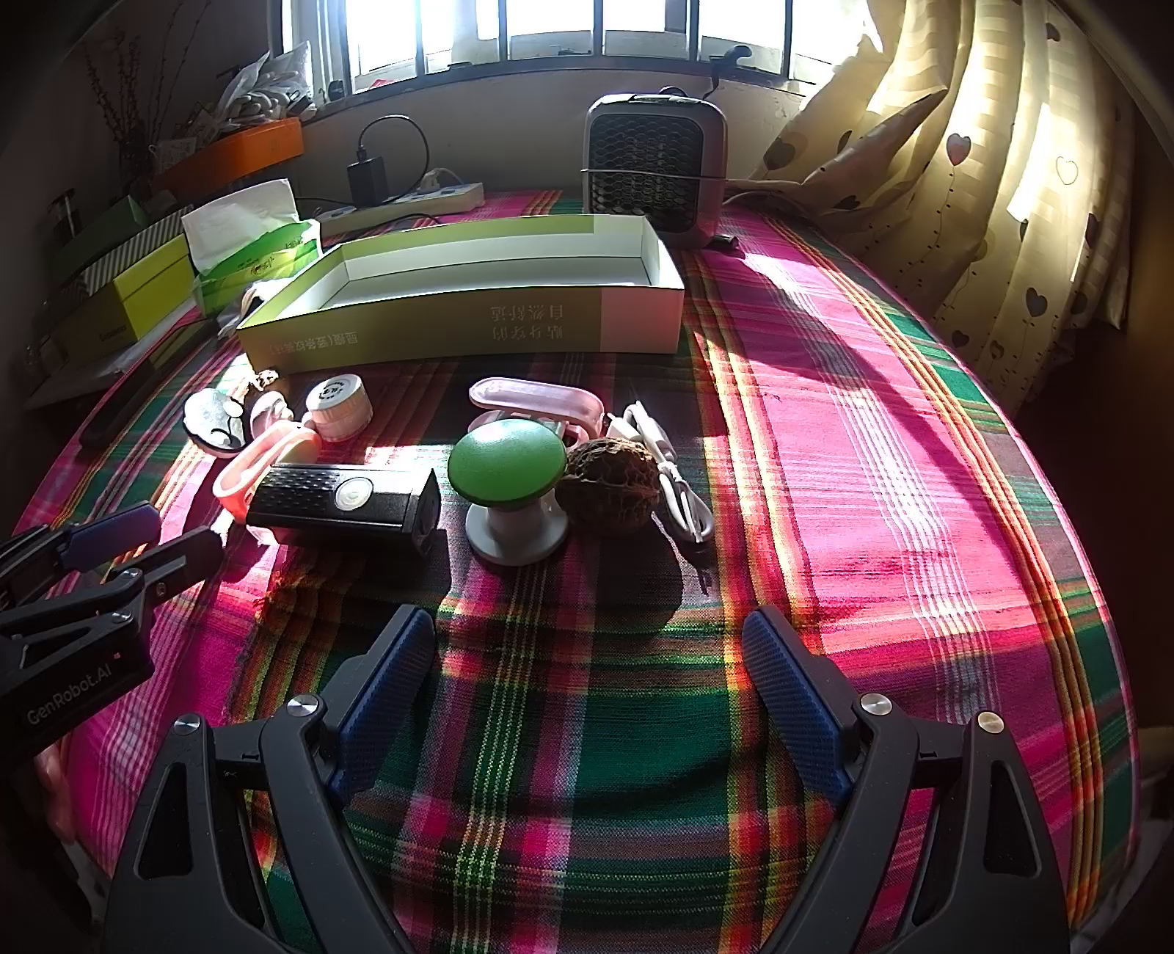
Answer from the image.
> I want to know how far the shallow cardboard box at x=470, y=263 is from the camera. Report lengths in cm. Number only.
30.5
> To grasp the green lid, what opening width is needed? Report lengths in cm. Number only.
3.3
> So which is further, the small heater or the black remote?
small heater
